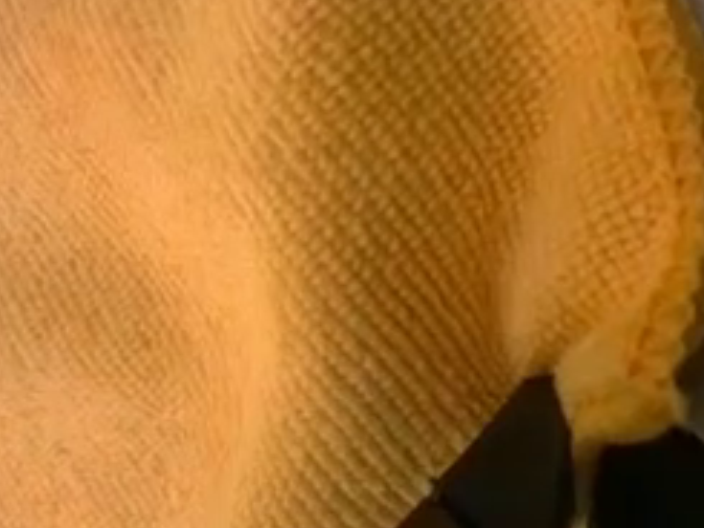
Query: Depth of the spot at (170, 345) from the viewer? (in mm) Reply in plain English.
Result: The spot at (170, 345) is at a depth of 138 millimeters.
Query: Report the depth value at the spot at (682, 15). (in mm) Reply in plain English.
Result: In this image, the depth of the spot at (682, 15) is roughly 97 millimeters.
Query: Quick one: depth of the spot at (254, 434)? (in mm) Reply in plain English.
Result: From the viewpoint of this photo, the spot at (254, 434) is 124 millimeters away.
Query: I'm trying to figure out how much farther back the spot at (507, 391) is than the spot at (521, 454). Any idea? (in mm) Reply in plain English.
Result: The camera's distance to the spot at (507, 391) is greater than its distance to the spot at (521, 454) by 31 millimeters.
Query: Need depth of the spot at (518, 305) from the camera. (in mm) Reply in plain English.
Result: The camera's distance to the spot at (518, 305) comes out to 108 millimeters.
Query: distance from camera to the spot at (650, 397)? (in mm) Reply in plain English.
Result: The spot at (650, 397) sits 94 millimeters from the camera.
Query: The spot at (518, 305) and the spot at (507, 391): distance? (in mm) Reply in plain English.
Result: From the spot at (518, 305) to the spot at (507, 391) it is 12 millimeters.
